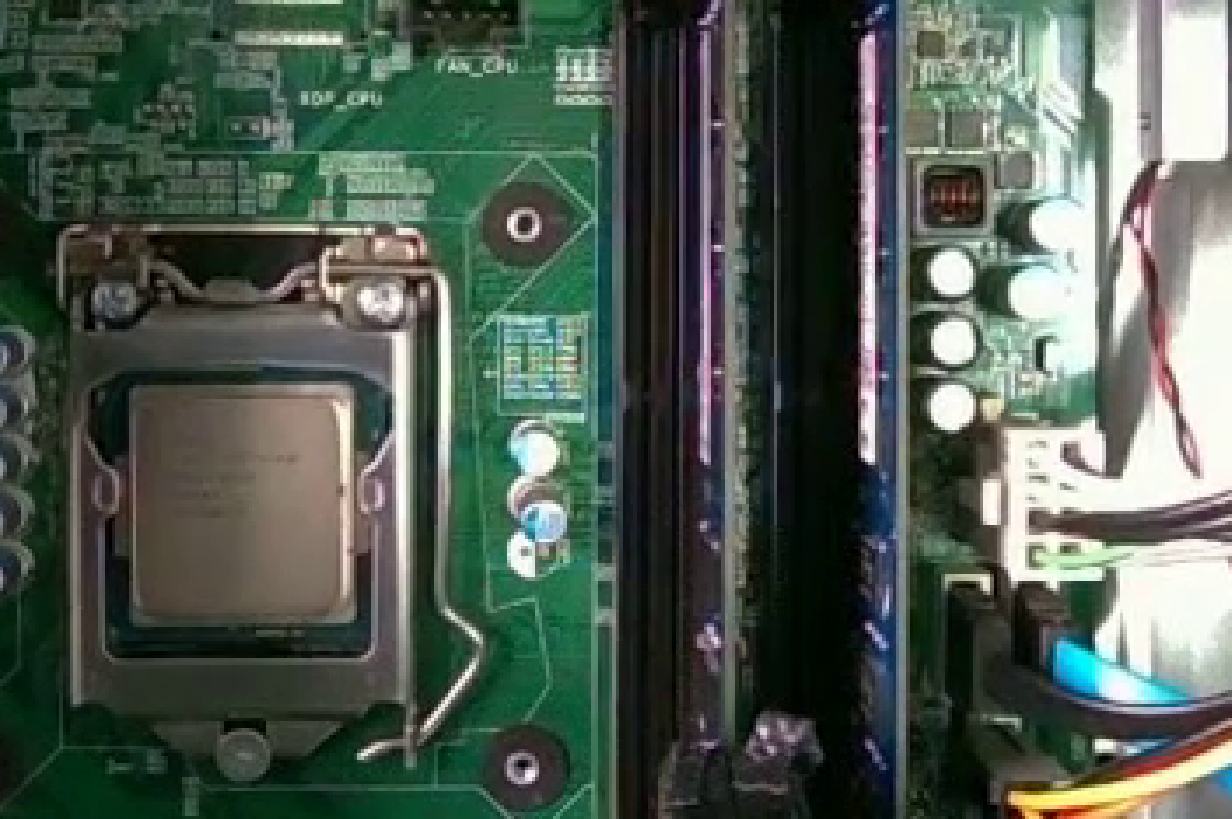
**Question:** Gust hitting the silver square processor at (x=239, y=463) on its centre-facing side: would it move right or left in the photo?
Options: right | left
**Answer:** left

**Question:** To move the silver square processor at (x=239, y=463) off the picture by the shortest route, should it be slid right or left?
Options: right | left
**Answer:** left

